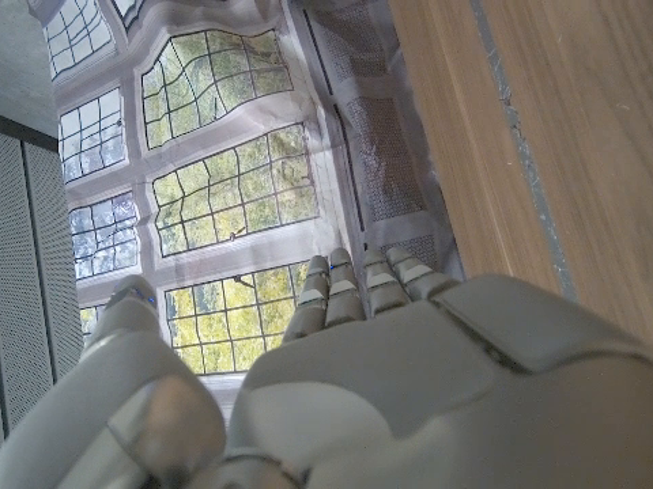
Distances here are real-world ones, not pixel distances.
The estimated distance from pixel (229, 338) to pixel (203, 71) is 46.7 centimeters.
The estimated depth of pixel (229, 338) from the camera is 54.6 centimeters.
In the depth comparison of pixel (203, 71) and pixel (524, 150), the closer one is pixel (524, 150).
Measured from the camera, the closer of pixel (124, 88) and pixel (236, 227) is pixel (236, 227).
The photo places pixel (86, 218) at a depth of 65.6 centimeters.
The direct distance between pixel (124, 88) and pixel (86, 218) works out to 28.9 centimeters.
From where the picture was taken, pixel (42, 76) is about 109.1 centimeters away.
